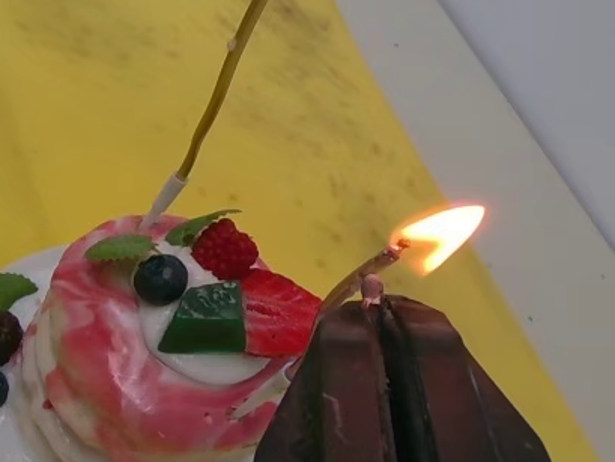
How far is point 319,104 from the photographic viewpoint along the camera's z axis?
16.19 inches

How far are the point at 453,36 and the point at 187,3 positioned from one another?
395 millimetres

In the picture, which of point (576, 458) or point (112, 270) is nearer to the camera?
point (112, 270)

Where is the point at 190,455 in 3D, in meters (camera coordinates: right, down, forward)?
(-0.032, 0.062, 0.159)

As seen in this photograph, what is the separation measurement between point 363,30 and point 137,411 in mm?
475

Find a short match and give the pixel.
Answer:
(372, 276)

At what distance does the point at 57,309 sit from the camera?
0.534 ft

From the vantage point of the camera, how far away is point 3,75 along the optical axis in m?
0.275

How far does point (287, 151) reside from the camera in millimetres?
358

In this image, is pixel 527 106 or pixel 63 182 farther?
pixel 527 106

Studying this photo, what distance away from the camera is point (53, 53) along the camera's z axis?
0.302 meters

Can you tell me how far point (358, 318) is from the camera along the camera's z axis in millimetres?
83

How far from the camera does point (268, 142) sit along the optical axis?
1.159ft

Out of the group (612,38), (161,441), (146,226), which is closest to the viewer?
(161,441)

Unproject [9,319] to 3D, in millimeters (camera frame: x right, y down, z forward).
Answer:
(-96, 29, 189)

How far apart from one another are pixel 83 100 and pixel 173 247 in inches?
6.15

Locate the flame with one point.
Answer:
(439, 237)

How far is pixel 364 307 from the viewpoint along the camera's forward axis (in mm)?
90

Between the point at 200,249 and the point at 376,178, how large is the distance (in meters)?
0.241
